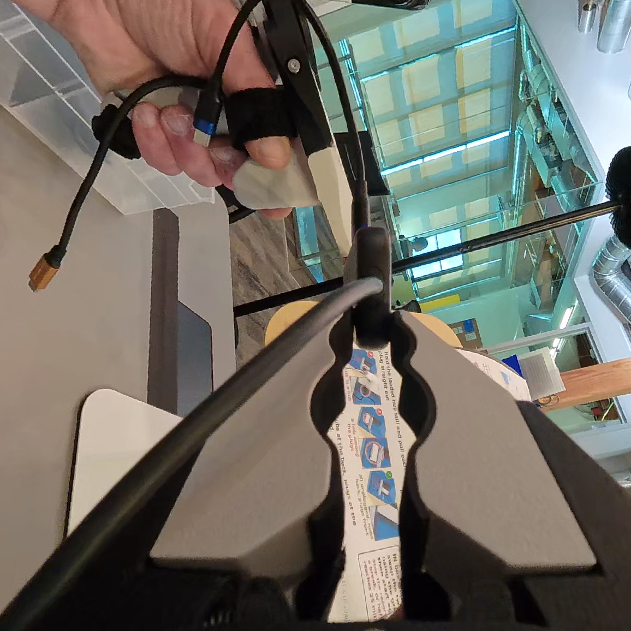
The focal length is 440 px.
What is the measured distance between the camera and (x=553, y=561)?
0.056 meters

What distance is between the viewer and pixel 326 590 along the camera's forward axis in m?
0.285

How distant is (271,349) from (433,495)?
42 mm

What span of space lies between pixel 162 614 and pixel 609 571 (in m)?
0.062

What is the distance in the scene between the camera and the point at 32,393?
35.1 cm

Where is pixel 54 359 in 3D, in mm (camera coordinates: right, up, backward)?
(-203, -39, -380)

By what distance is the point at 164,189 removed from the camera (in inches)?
19.23

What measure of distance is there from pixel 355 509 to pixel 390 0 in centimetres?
33.9

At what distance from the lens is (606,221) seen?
3.274 metres

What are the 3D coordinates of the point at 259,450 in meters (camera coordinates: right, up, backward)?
(-0.010, -0.025, -0.082)

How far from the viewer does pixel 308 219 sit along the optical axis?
4567 mm

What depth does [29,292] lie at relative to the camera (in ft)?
1.242

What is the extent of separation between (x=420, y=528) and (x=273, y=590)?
0.080 feet

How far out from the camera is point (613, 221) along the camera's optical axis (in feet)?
5.795

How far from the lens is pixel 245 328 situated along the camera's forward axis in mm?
2564

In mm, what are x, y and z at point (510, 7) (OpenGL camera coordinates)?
(2237, 3418, -5041)
